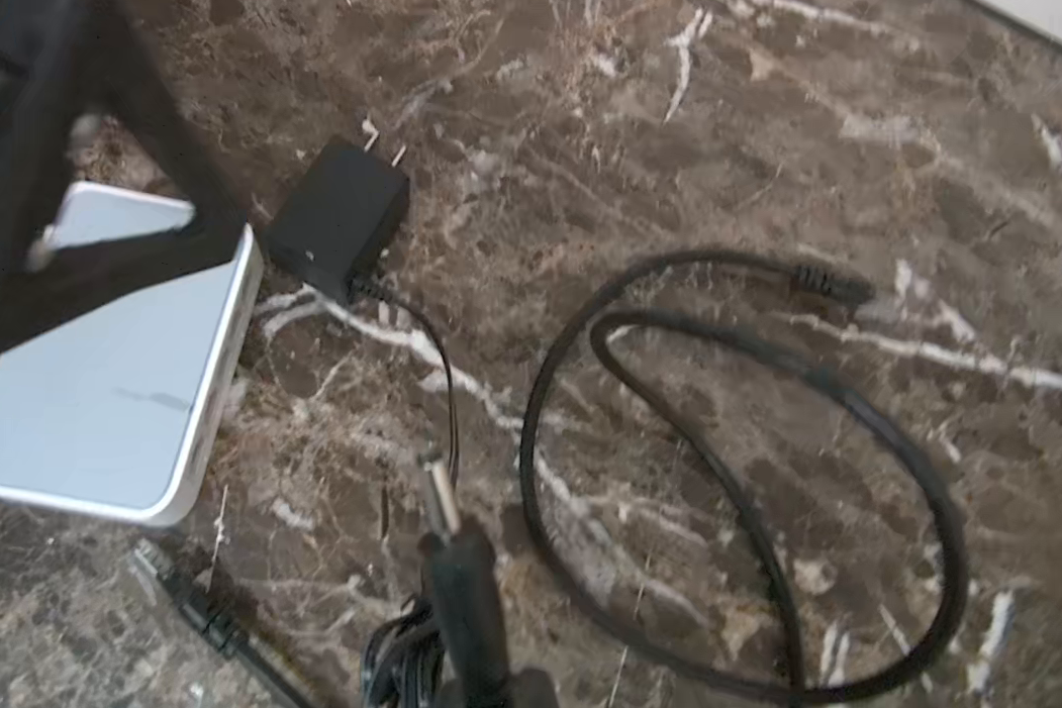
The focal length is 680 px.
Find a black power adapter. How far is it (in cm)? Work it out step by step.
Position in the image: (339, 218)
Opposite edges: (303, 280), (376, 158)
Span in pixels = √((376 − 303)² + (280 − 158)²) = 142 px
Real span ≈ 5.4 cm
Depth = focal length × real span / span in pixels = 680 × 5.4 / 142 = 25.9 cm
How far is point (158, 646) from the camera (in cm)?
21.8
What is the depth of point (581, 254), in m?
0.29
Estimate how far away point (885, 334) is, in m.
0.29
